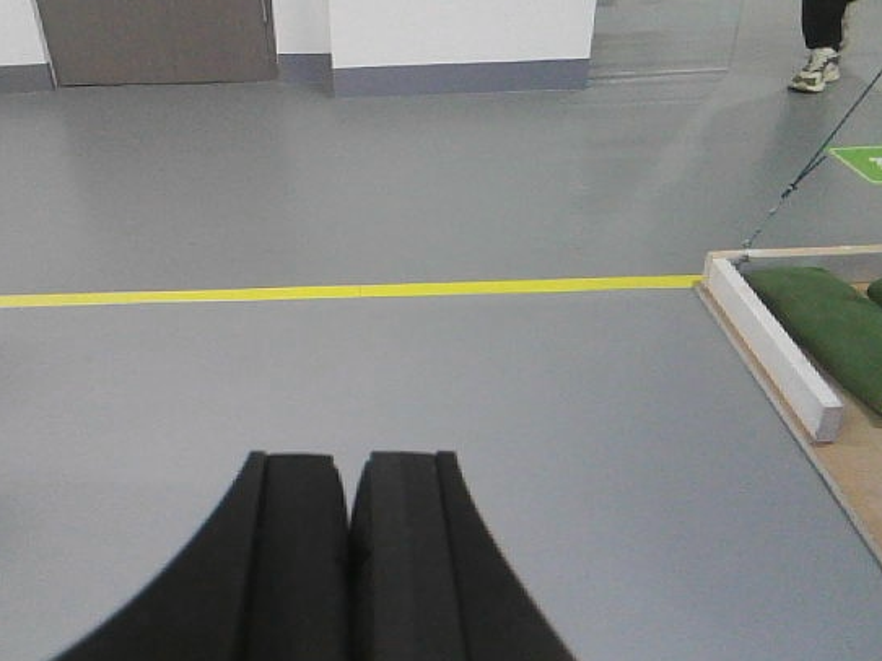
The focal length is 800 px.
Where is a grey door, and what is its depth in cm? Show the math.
Pixel: (152, 13)
Edges: (39, 17), (272, 17)
Size in pixels = 272 - 39 = 233 px
True size ≈ 92.4 cm
Distance = focal length · true size / size in pixels = 800 · 92.4 / 233 = 317.3 cm
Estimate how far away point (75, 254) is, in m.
2.097
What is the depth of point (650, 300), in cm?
176.7
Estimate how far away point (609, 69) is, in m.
3.126
